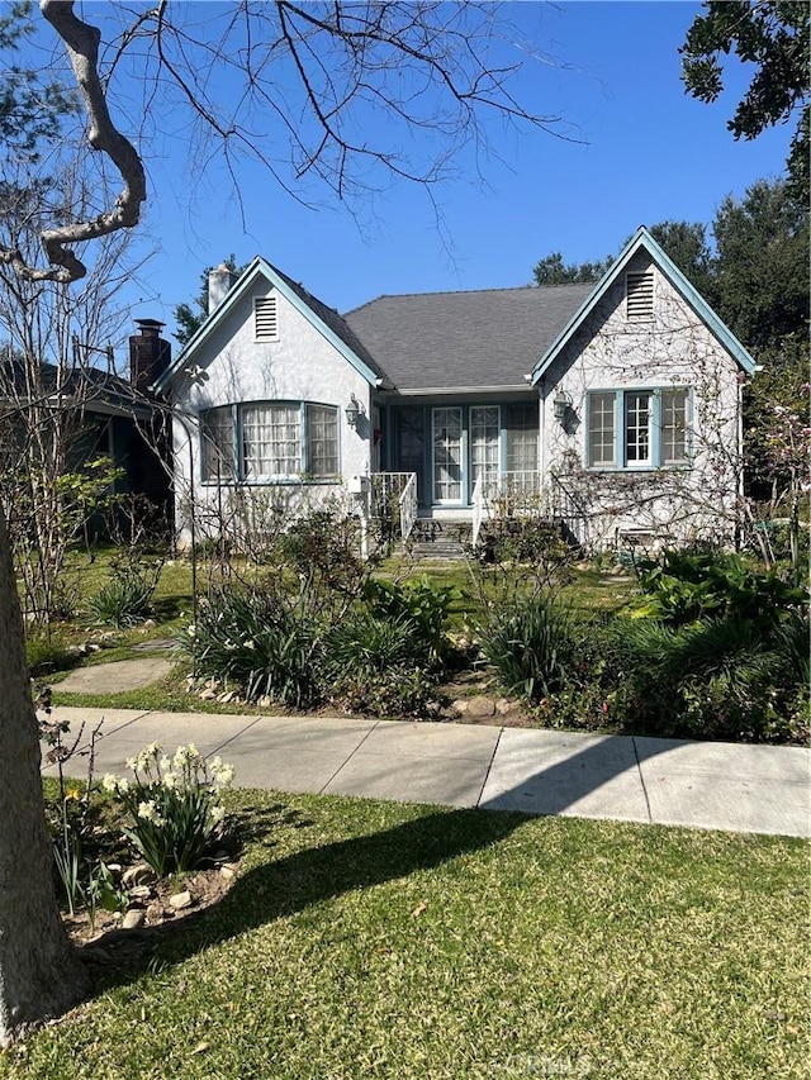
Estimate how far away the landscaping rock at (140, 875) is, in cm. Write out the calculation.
Opposite edges: (122, 882), (153, 872)
True size ≈ 16.0 cm
Apparent size = sqrt((153 - 122)^2 + (882 - 872)^2) = 33 px
Focal length ≈ 770 px
Depth = focal length * true size / apparent size = 770 * 16.0 / 33 = 373.3 cm
